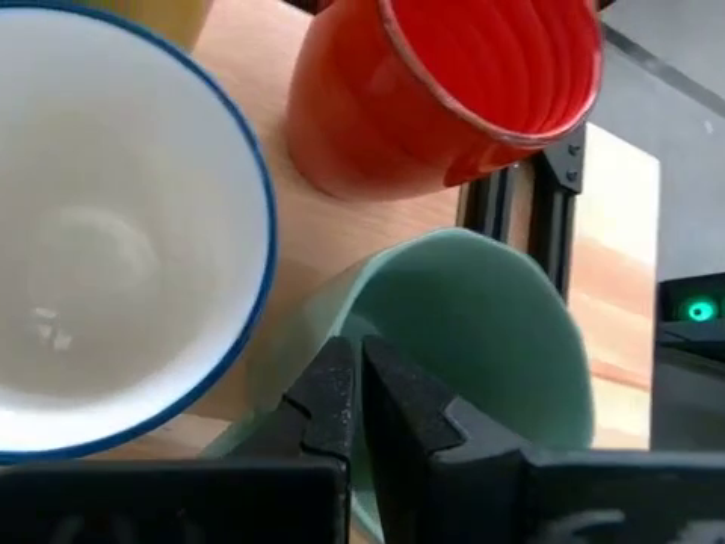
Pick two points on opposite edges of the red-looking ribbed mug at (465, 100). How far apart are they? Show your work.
Actual size ≈ 10.5 cm
Edges: (289, 100), (594, 100)
Apparent size = 594 - 289 = 305 px
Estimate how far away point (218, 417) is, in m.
0.240
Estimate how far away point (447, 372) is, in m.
0.198
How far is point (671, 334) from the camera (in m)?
1.239
